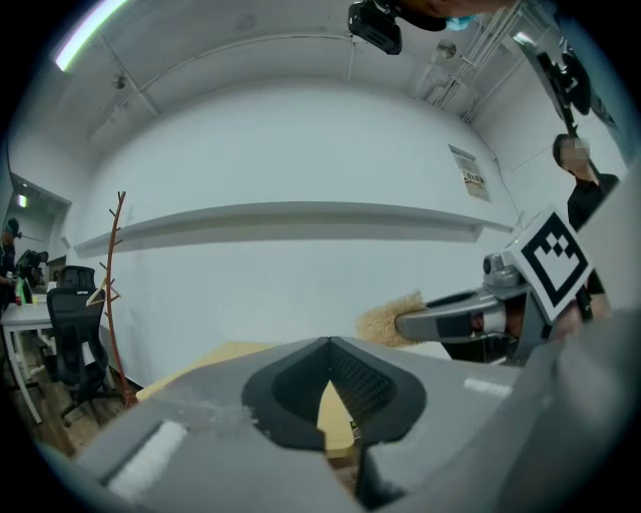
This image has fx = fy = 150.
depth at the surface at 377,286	32.4 in.
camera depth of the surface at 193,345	27.0 in.
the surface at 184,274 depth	29.3 in.
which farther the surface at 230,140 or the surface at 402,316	The surface at 230,140.
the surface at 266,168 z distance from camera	28.3 in.
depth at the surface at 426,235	34.9 in.
